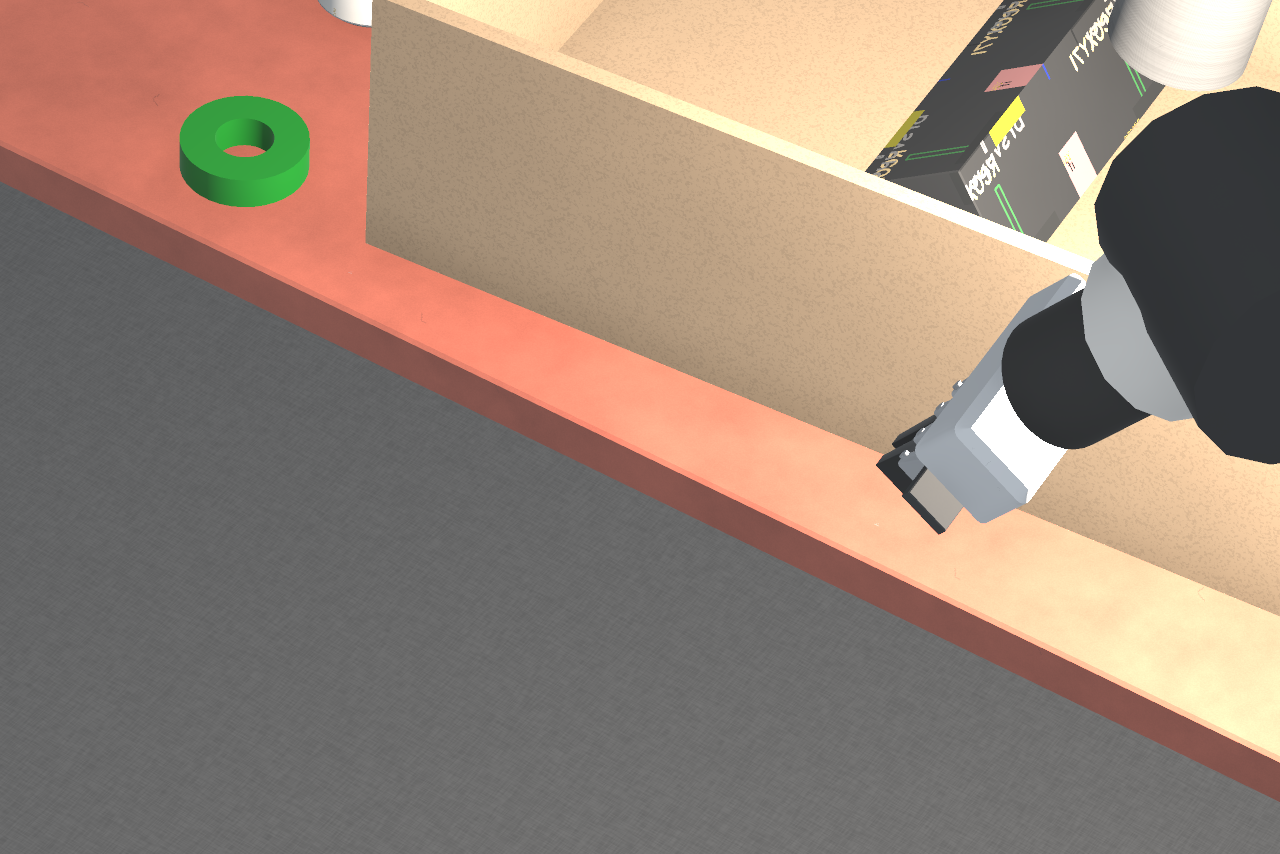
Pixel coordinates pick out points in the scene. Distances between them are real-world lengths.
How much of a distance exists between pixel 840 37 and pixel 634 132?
32.1 centimetres

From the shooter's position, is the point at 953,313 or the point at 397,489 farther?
the point at 397,489

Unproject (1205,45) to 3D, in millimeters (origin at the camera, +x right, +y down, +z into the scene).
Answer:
(299, -202, 2971)

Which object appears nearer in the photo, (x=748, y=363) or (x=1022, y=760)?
(x=748, y=363)

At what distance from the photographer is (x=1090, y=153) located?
2.999 meters

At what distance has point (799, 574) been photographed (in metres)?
3.796

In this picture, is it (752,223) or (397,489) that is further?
(397,489)

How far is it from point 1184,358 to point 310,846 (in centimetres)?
147.9

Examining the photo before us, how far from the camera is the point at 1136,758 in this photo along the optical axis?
3.688 m

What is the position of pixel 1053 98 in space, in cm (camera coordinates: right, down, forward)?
(21.9, -17.4, 297.7)

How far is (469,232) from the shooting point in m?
2.947

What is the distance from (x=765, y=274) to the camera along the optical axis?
9.375 ft

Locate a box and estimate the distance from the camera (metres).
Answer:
(1022, 116), 2.954 metres

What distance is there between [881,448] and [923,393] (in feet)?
0.171

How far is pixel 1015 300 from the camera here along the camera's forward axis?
278.2 cm

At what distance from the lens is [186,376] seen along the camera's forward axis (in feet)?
12.809

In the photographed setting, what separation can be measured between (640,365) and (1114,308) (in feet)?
2.269

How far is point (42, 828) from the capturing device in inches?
141.35
